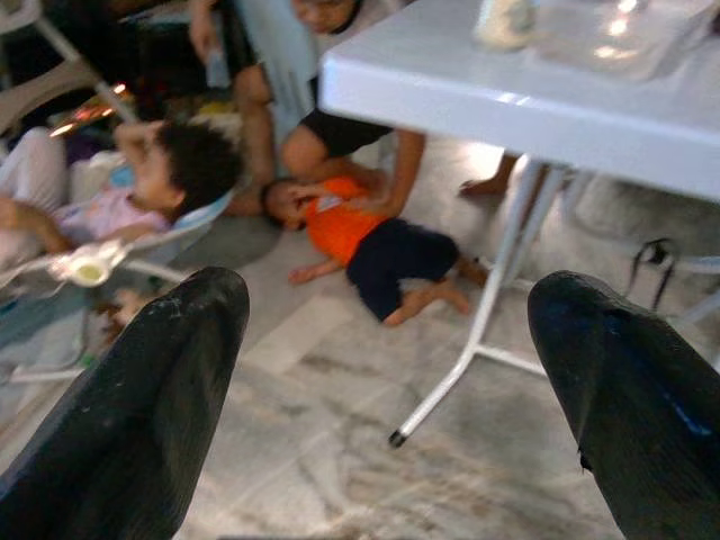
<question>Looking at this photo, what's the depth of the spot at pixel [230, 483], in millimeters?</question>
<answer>839 millimeters</answer>
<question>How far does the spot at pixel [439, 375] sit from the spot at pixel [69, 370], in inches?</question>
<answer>31.1 inches</answer>
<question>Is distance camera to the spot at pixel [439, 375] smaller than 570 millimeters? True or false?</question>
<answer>False</answer>
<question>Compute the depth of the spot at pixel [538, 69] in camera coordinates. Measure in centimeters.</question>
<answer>36.3 centimeters</answer>
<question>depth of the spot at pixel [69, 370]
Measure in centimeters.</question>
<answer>96.5 centimeters</answer>
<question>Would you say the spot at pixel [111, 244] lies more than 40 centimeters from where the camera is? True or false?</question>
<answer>True</answer>
